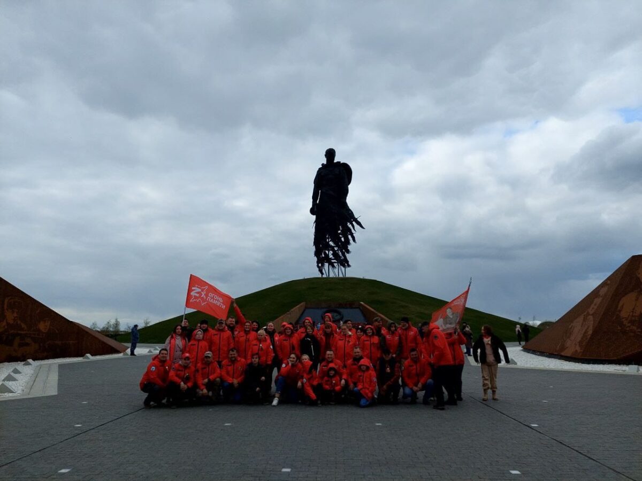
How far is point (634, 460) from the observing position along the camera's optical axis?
5906mm

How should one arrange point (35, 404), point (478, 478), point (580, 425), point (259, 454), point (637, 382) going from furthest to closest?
point (637, 382), point (35, 404), point (580, 425), point (259, 454), point (478, 478)

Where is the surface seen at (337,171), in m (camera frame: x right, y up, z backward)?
(1.30, 5.34, -39.69)

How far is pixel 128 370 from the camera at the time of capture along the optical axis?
1670 cm

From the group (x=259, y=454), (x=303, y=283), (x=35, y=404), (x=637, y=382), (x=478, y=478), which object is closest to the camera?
(x=478, y=478)

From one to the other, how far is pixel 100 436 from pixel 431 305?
3429 cm

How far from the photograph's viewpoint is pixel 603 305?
762 inches

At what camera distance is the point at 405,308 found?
3534 centimetres

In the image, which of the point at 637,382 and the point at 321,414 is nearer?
the point at 321,414

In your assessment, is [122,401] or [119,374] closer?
[122,401]

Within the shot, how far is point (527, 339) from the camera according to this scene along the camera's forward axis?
95.3ft

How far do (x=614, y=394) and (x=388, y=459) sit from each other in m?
7.70

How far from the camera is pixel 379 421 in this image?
8406mm

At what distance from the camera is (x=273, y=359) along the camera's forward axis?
36.9 feet

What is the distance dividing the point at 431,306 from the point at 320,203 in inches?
452

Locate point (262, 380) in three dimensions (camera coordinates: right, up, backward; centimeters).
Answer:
(-118, -285, -1044)

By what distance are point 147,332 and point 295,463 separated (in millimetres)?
35946

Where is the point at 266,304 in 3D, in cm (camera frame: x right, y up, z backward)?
(-402, -473, -3809)

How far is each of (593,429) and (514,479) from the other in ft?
10.4

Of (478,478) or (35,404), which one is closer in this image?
(478,478)

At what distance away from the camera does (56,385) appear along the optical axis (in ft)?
41.9

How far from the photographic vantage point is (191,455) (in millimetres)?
6156

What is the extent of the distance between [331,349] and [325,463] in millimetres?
5450
